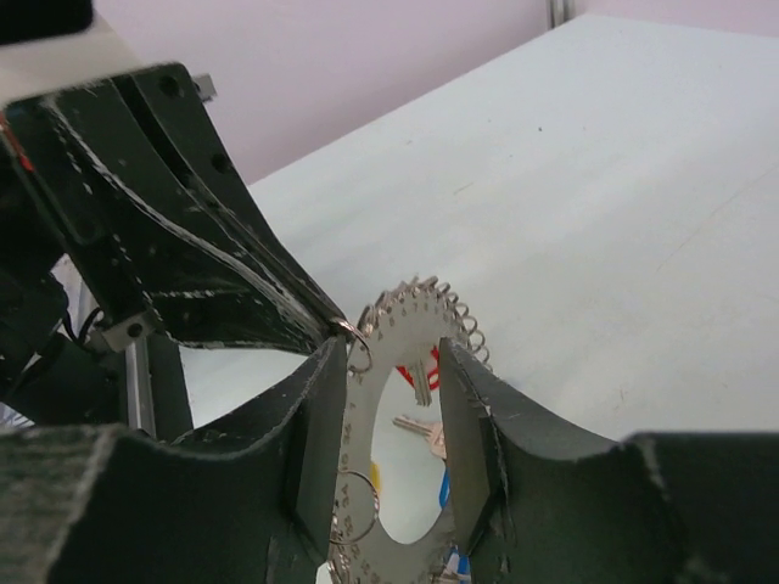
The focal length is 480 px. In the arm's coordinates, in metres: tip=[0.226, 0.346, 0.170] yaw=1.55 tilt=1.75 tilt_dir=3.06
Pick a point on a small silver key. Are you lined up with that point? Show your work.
Small silver key: pixel (431, 431)
Going straight down, the gripper lands at: (482, 549)
Gap right in the image ≈ -0.021 m
Gap up in the image ≈ 0.072 m
Image right, in the arm's axes = (cos(yaw), sin(yaw)) = (cos(1.55), sin(1.55)) = (0.021, 1.000)
Image up, in the arm's axes = (-sin(yaw), cos(yaw)) = (-1.000, 0.021)
Move = gap right · image right + gap up · image up = -0.021 · (0.021, 1.000) + 0.072 · (-1.000, 0.021) = (-0.072, -0.019) m
Target = tip + move = (0.226, 0.346) + (-0.072, -0.019) = (0.154, 0.327) m
Distance to move = √((-0.072)² + (-0.019)²) = 0.074 m
Lined up (within 0.02 m)? 0.074 ≥ 0.02, so no
